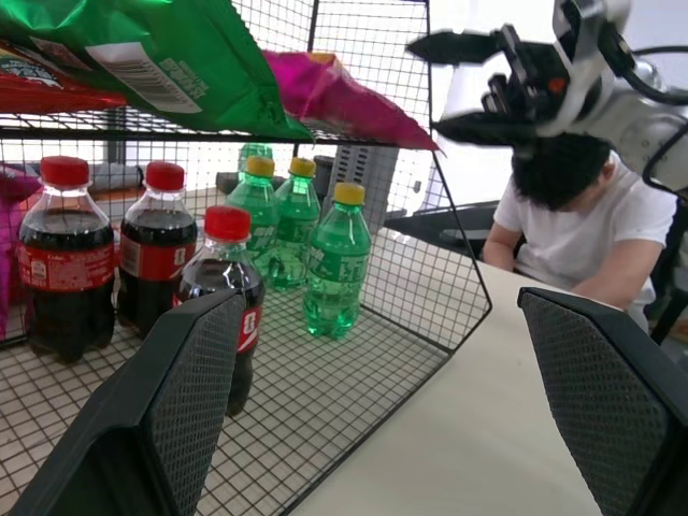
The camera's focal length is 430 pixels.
whether the point at (642, 478) is farther from the viewer than the point at (27, 71)
=> No
Could you estimate how far the point at (32, 284) is from the camera? Give it in mm. No need to be exact. Answer in a sentence.
=> The distance between the camera and the point at (32, 284) comes out to 298mm.
For this image, determine the depth of the point at (267, 489). Give it in mm. No need to be exact. Answer in a sentence.
=> The depth of the point at (267, 489) is 258mm.
What is the distance between the camera and the point at (172, 283)? Give it in mm. No need to be exact. Answer in a sentence.
=> The range from the camera to the point at (172, 283) is 347mm.
What is the distance between the camera and the point at (338, 364)? Give it in mm. No need to be exact. Answer in a sentence.
=> The camera is separated from the point at (338, 364) by 394mm.
How much distance separates the camera from the point at (271, 173)? Give it in mm. No need to be exact. Answer in a sentence.
=> The point at (271, 173) has a depth from the camera of 427mm.
